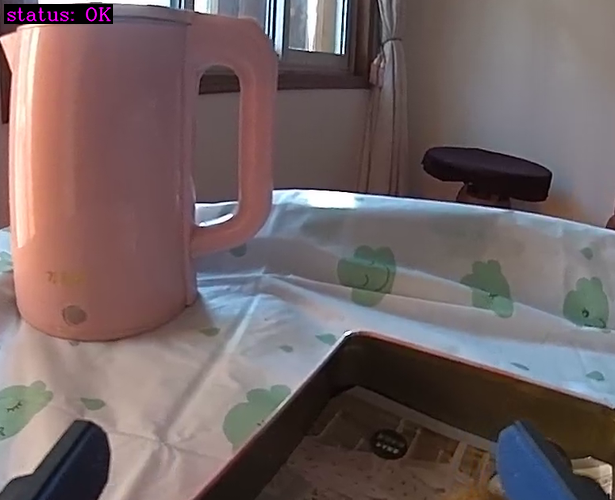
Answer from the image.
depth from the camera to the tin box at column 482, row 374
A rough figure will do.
21 centimeters
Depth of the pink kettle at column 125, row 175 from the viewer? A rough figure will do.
28 centimeters
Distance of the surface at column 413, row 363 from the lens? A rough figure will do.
23 centimeters
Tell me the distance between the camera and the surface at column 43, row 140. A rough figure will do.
26 centimeters
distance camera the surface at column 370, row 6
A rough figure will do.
211 centimeters
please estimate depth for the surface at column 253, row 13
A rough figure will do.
162 centimeters
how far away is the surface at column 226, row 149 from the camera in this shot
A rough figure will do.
151 centimeters
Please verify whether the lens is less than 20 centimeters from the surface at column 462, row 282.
no
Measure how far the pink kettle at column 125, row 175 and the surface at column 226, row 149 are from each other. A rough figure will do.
127 centimeters
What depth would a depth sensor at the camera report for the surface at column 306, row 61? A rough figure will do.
189 centimeters
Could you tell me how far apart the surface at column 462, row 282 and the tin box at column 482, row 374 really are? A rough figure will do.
16 centimeters
